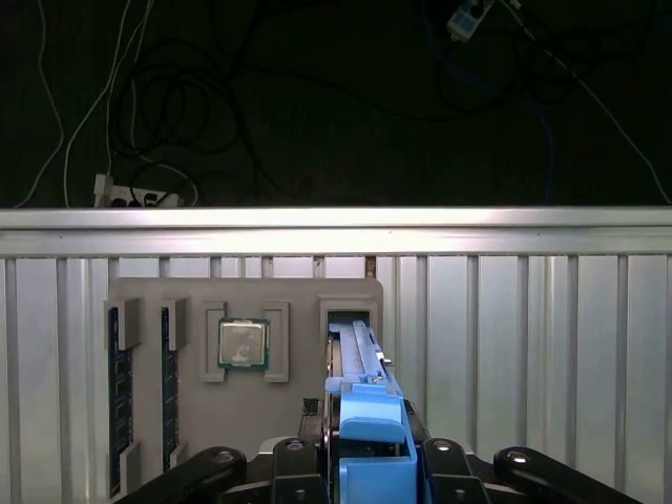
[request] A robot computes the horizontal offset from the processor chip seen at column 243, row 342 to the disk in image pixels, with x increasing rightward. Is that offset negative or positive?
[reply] positive
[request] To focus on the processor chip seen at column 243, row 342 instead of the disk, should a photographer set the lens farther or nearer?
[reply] farther
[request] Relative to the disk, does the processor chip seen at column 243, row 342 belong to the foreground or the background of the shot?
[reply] the background
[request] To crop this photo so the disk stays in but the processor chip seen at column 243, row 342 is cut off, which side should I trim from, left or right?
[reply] left
